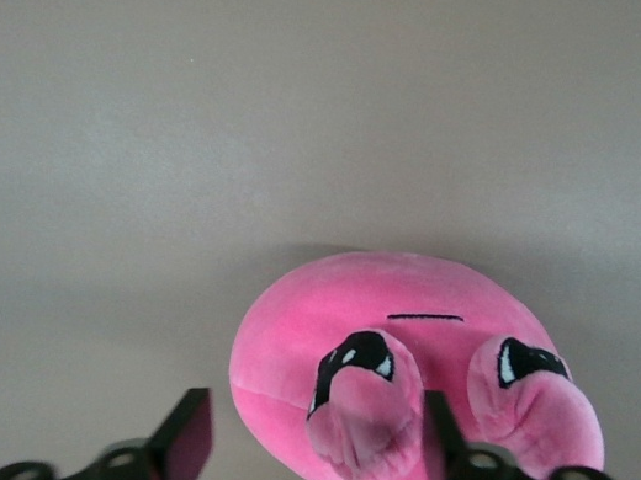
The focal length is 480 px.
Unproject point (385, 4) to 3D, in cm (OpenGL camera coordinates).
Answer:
(4.5, 16.4, -33.0)

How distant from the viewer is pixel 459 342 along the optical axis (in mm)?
197

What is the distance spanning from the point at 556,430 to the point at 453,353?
5.0 cm

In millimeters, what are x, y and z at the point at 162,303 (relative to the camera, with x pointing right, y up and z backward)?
(-113, -46, -348)

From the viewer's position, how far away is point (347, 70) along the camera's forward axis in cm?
33.3

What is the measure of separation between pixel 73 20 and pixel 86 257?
0.165m

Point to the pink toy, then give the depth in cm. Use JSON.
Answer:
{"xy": [379, 308], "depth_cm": 21.5}

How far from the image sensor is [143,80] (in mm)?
339

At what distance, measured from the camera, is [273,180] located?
340 mm

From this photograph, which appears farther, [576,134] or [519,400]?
[576,134]

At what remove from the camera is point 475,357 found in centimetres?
18.7

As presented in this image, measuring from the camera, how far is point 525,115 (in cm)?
33.1

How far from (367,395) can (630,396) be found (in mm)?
287

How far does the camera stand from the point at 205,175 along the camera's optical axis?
34.1cm

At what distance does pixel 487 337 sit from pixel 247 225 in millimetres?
197

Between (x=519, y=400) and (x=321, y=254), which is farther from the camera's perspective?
(x=321, y=254)

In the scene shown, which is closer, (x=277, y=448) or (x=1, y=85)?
(x=277, y=448)

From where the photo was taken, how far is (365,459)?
15.9 cm
